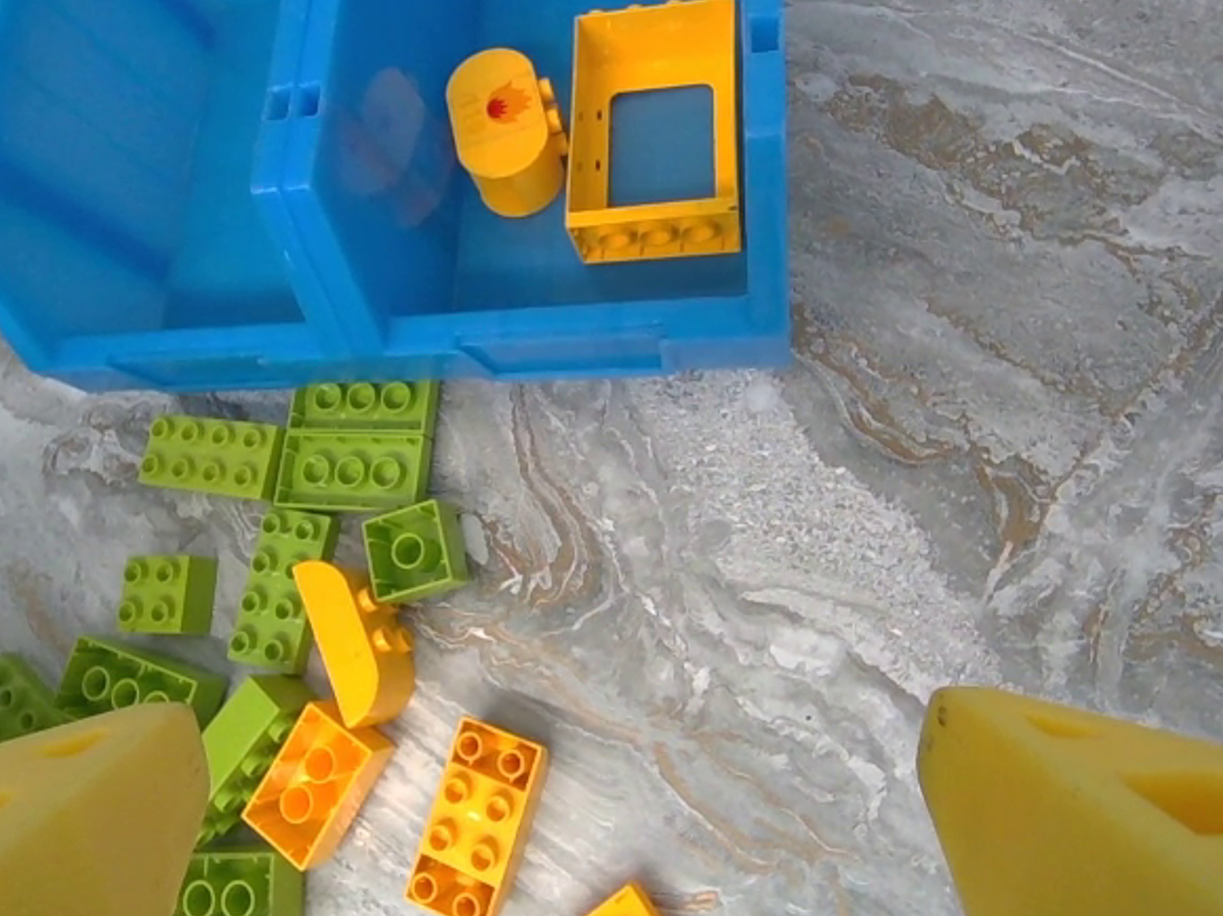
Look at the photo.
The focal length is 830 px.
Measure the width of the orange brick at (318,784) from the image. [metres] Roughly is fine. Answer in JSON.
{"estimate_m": 0.04}
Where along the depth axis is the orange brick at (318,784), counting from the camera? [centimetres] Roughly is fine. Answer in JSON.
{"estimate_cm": 30}
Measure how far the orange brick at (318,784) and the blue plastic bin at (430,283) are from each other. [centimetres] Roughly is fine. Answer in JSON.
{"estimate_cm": 20}
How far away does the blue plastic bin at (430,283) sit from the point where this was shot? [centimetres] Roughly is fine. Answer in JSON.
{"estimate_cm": 34}
